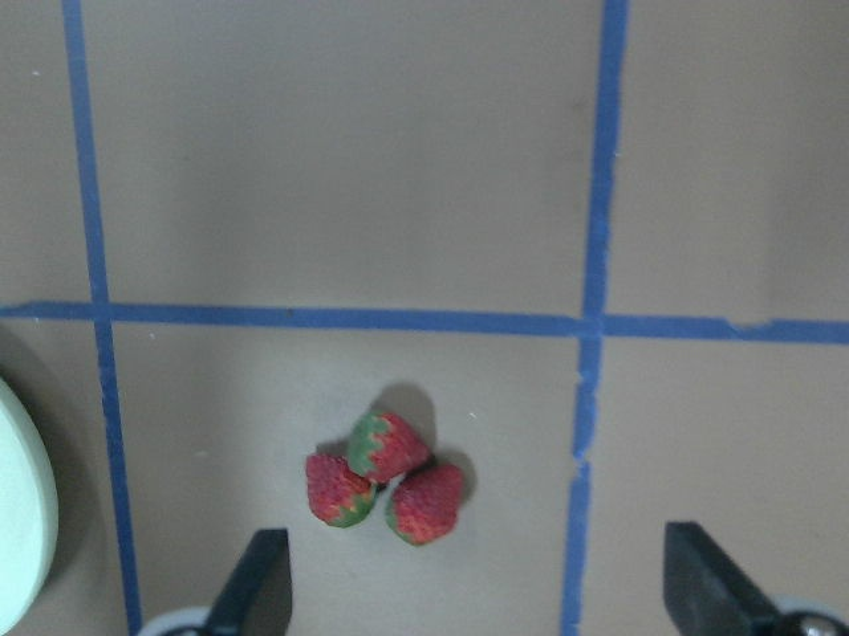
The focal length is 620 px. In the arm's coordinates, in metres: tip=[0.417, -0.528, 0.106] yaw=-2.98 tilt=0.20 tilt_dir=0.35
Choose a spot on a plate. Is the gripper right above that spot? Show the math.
Plate: at (28, 486)
Going straight down, the gripper lands at: (507, 410)
Error right in the image ≈ -0.254 m
Error up in the image ≈ -0.049 m
Image right, in the arm's axes = (cos(yaw), sin(yaw)) = (cos(-2.98), sin(-2.98)) = (-0.987, -0.161)
Image up, in the arm's axes = (-sin(yaw), cos(yaw)) = (0.161, -0.987)
Move = error right × image right + error up × image up = -0.254 × (-0.987, -0.161) + (-0.049) × (0.161, -0.987) = (0.243, 0.089) m
Goal = tip + move = (0.417, -0.528) + (0.243, 0.089) = (0.660, -0.439) m
Distance to move = √(0.243² + 0.089²) = 0.259 m
Lined up (within 0.02 m)? 0.259 ≥ 0.02, so no
